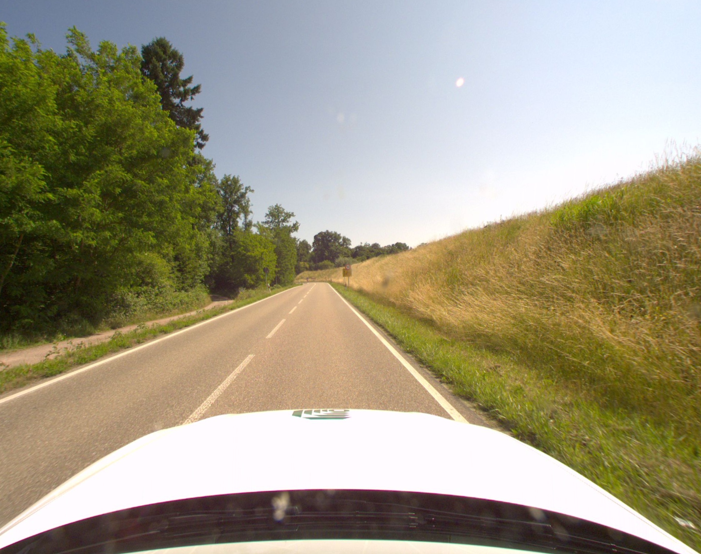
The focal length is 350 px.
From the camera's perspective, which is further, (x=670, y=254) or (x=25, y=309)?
(x=25, y=309)

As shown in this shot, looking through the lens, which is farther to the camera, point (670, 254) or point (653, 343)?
point (670, 254)

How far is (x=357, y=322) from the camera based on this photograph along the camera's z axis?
38.4 feet

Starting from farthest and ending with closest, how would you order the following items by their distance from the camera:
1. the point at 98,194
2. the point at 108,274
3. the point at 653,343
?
1. the point at 108,274
2. the point at 98,194
3. the point at 653,343

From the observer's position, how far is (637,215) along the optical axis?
986cm

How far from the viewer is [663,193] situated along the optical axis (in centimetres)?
941

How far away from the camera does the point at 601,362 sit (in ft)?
16.2

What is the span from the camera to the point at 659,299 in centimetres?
652

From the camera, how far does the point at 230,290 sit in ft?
196

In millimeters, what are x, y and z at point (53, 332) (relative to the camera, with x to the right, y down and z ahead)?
(-12243, 2235, 13282)

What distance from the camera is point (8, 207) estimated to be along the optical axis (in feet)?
30.9

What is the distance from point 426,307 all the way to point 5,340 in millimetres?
14350

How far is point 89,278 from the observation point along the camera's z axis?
14.1 m

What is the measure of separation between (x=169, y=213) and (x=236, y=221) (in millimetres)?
51093

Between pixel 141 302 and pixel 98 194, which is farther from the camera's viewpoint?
pixel 141 302

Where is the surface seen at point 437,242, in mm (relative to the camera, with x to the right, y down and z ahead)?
(7001, -2773, 29794)

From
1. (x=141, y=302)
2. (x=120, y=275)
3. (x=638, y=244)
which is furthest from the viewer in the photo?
(x=141, y=302)

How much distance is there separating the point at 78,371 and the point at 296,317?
27.5 ft

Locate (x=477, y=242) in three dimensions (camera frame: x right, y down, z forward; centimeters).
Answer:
(691, -187, 2032)

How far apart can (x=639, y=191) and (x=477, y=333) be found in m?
6.83

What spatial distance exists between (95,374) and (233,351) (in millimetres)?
2513

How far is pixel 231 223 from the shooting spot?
6428 cm

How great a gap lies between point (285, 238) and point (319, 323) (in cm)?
5407
